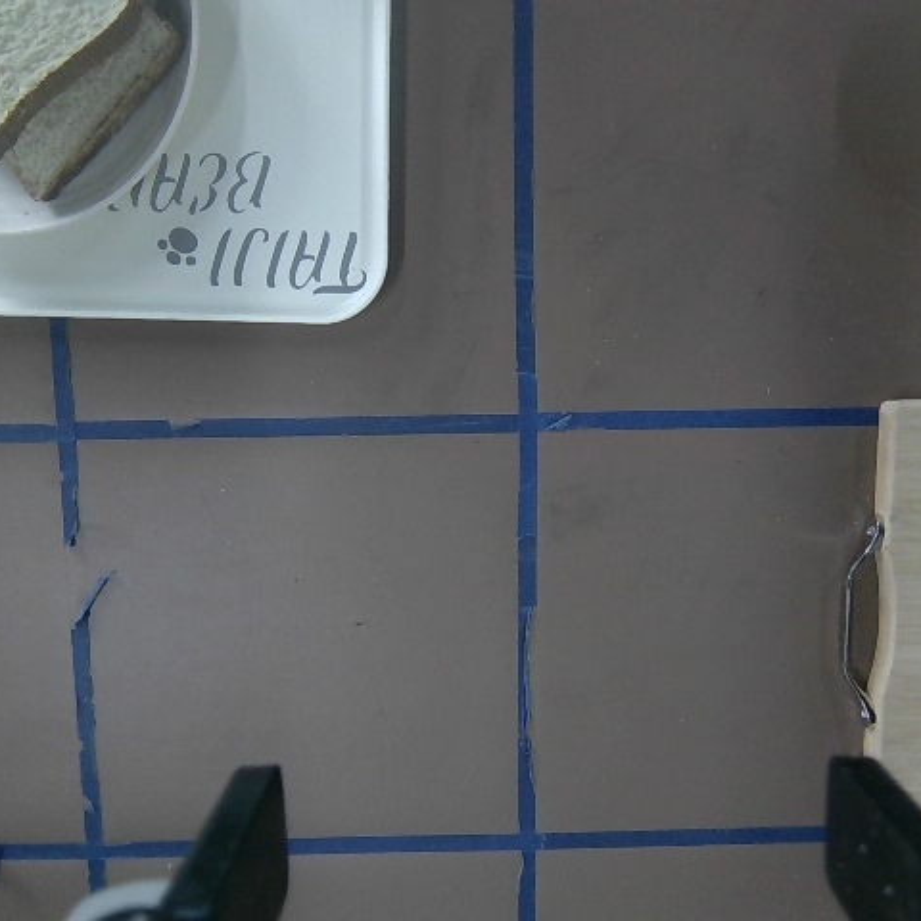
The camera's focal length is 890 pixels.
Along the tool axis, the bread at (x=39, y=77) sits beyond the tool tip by 24 cm.
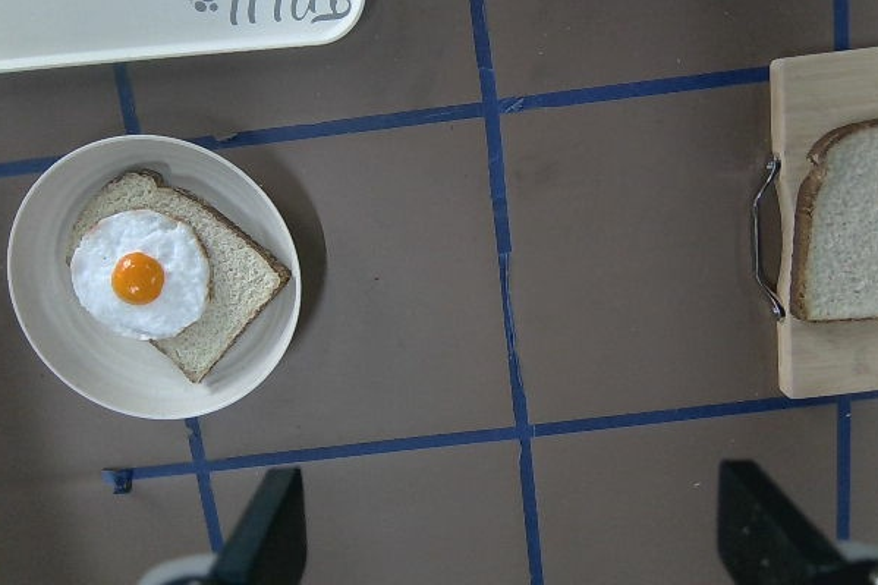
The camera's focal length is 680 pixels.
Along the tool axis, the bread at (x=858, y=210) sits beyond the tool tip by 29 cm.
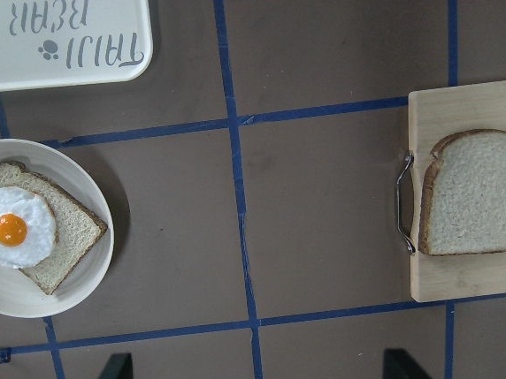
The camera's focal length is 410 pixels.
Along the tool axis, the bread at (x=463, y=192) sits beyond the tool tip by 28 cm.
